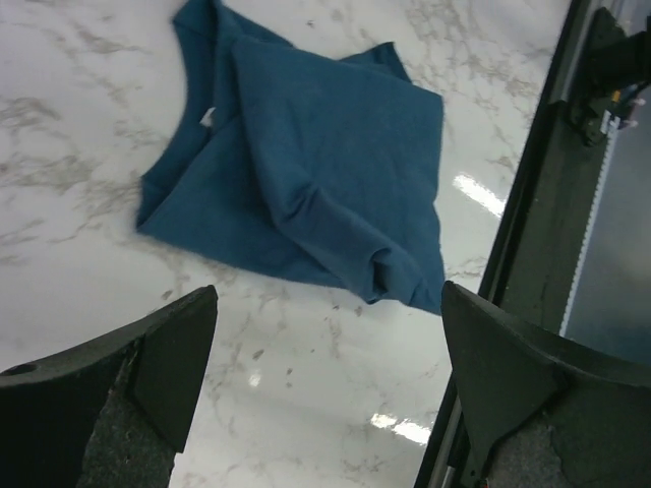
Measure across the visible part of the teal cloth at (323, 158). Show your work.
True span ≈ 22.5 cm
Edges: (180, 123), (436, 187)
Apparent span = sqrt((436 - 180)^2 + (187 - 123)^2) = 264 px
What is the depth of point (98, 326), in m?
0.286
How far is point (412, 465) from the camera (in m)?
0.410
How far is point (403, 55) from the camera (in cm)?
41.7
